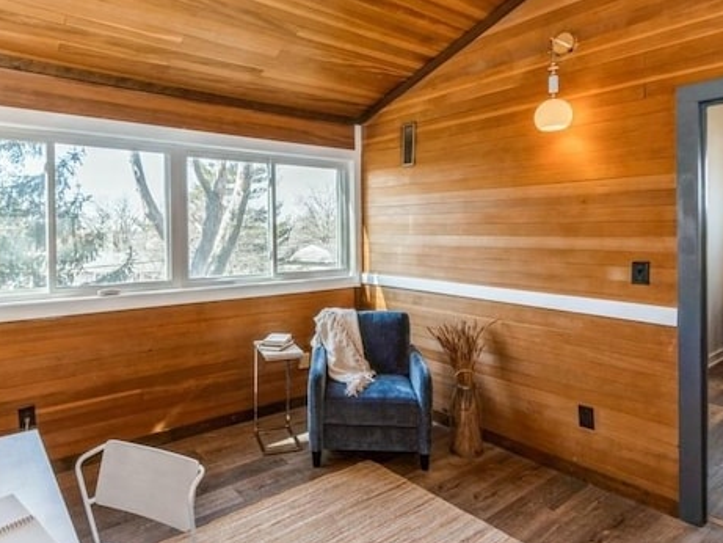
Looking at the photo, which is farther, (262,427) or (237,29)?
(262,427)

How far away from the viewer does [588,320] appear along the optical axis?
2835mm

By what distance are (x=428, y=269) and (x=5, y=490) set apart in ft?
9.43

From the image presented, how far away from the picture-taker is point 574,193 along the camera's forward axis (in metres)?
2.83

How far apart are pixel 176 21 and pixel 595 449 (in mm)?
3335

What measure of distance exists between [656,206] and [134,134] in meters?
3.02

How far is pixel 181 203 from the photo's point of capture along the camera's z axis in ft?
10.7

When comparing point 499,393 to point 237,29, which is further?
point 499,393

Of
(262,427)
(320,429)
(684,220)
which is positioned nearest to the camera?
(684,220)

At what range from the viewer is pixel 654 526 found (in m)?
2.52

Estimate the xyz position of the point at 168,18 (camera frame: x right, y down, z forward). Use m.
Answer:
(-1.06, -1.39, 2.49)

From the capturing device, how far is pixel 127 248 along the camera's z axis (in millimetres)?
3081

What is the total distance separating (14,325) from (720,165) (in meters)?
6.03

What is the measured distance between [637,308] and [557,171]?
2.83 ft

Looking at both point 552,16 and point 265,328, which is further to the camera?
point 265,328

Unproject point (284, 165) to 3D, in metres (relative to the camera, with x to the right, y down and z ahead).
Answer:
(-0.64, -0.87, 3.88)

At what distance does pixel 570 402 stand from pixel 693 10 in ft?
6.91

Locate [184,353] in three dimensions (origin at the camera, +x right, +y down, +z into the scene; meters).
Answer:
(-1.23, 0.57, 3.27)

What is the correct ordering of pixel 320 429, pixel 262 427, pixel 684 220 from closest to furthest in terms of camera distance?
pixel 684 220
pixel 320 429
pixel 262 427

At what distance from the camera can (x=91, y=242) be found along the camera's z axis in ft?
9.61

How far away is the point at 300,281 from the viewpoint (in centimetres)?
391

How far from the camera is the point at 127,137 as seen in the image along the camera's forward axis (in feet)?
9.69

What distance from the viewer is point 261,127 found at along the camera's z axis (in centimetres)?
359
